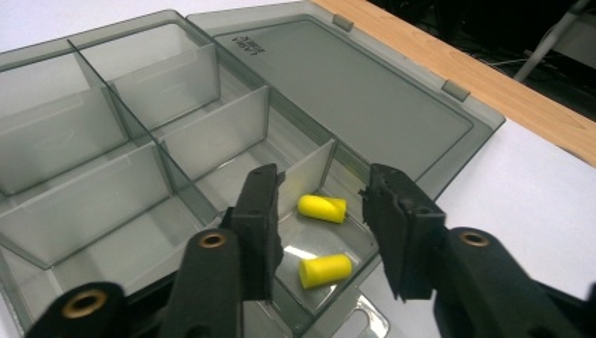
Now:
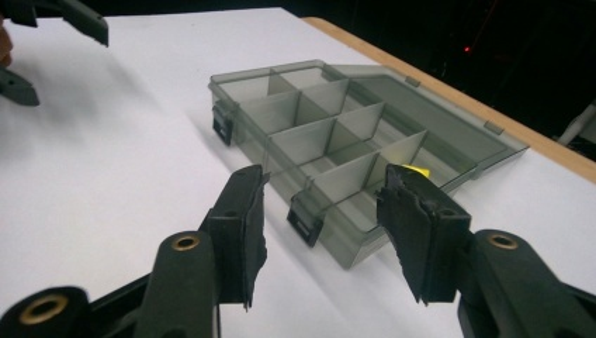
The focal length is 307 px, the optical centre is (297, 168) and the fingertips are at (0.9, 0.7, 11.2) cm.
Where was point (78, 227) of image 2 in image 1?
out of view
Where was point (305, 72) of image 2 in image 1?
[147, 35]
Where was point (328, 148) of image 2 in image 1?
[175, 182]
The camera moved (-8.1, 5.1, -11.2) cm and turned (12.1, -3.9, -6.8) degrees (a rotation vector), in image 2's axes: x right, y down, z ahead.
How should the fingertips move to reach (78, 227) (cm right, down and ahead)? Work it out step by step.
In image 1: out of view, so can't triangulate
Depth ≈ 18.9 cm
Right of the camera ≈ -13.7 cm
Down from the camera ≈ 3.6 cm
Offset = (right, down, depth) - fingertips = (-13.7, 3.6, 18.9) - (0.9, 0.7, 11.2) = (-14.6, 2.9, 7.7) cm
Between the fingers? no
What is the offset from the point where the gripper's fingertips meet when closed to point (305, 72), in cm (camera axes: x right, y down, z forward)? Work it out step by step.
In image 1: (147, 35)
Lens distortion: small
With the camera's turn undone = (147, 35) rotated by (-12.1, 3.9, 6.8) degrees = (193, 95)
Disparity in x = 193 - 305 = -112 px
Pixels from centre = 193 - 297 = -104 px
Depth = (focal length · move right - pixels from centre · move ahead) / disparity = (307 · (-8.1) - (-104) · (-11.2)) / (-112) = (-2486.7 - 1164.8) / (-112) = -3651.5 / (-112) = 32.6 cm
Right of the camera = (x - centre x) · depth / focal length = (305 - 297) · 32.6 / 307 = 0.8 cm
Down from the camera = (y - centre y) · depth / focal length = (72 - 168) · 32.6 / 307 = -10.2 cm
Offset = (right, down, depth) - fingertips = (0.8, -10.2, 32.6) - (0.9, 0.7, 11.2) = (-0.1, -10.9, 21.4) cm
Between the fingers? no
